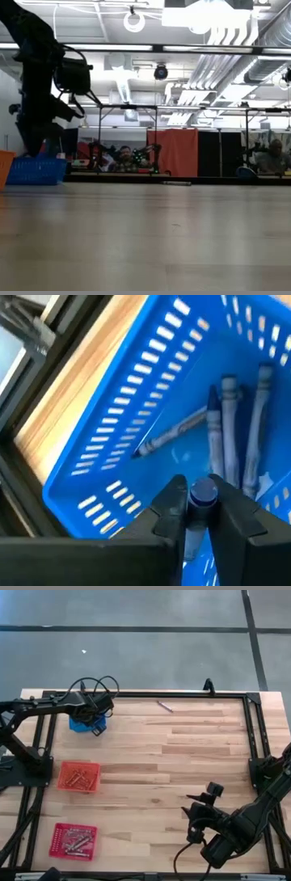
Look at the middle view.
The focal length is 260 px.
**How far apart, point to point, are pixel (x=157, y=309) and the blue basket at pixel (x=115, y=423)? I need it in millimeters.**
67mm

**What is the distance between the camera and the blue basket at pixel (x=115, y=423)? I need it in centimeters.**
15.4cm

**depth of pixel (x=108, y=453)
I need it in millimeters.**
173mm

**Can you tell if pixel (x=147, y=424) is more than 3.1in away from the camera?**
Yes

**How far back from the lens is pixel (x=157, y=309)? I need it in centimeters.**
11.1cm

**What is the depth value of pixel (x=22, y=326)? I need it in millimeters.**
188mm

